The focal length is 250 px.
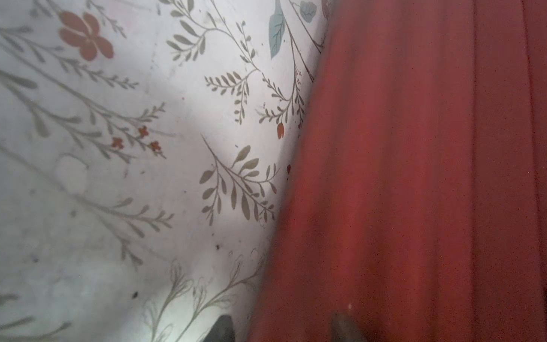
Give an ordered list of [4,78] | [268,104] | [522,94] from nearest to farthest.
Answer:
[4,78] → [522,94] → [268,104]

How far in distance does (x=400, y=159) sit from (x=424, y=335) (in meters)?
0.068

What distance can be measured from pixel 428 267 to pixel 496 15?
0.120 m

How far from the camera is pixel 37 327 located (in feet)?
0.250

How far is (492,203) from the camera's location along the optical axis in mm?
94

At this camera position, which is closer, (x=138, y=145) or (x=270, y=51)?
(x=138, y=145)

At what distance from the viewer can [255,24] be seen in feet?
0.514

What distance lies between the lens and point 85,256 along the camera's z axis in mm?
86

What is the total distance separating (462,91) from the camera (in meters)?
0.116

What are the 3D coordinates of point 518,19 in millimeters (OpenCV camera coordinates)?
(114, -66, 113)

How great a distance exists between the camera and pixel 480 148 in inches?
4.07

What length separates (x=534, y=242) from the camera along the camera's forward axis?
0.083 m

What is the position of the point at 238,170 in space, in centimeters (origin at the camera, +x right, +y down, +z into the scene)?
(-1.9, 0.0, 13.9)

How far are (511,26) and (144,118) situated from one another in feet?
0.553

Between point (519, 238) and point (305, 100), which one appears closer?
point (519, 238)

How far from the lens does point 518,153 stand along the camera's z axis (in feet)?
0.310

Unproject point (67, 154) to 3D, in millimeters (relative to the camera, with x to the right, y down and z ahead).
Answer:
(-66, -5, 86)

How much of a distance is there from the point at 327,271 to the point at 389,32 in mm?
134

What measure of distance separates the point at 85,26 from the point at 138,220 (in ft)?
0.215

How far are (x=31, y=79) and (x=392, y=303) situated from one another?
0.464ft

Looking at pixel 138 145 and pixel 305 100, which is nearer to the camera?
pixel 138 145

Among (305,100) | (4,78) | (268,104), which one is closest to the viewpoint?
(4,78)

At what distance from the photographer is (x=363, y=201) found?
0.382 ft
